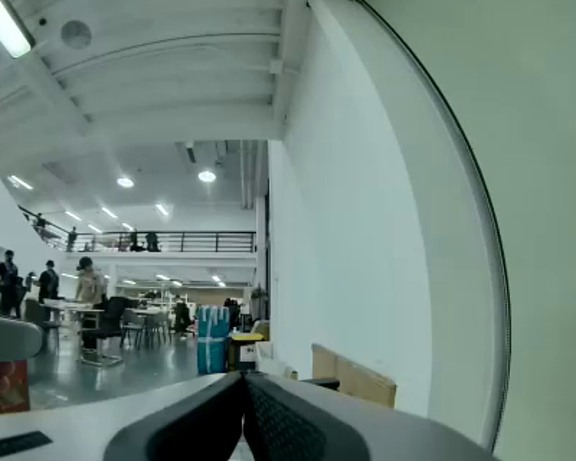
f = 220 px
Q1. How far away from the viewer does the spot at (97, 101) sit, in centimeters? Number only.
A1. 147.3

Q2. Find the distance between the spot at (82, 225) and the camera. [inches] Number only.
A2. 150.1

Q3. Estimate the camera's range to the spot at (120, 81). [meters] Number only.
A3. 1.354

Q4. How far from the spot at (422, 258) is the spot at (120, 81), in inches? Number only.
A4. 90.7

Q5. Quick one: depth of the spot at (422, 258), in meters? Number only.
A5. 0.369

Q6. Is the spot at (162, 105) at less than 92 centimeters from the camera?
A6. no

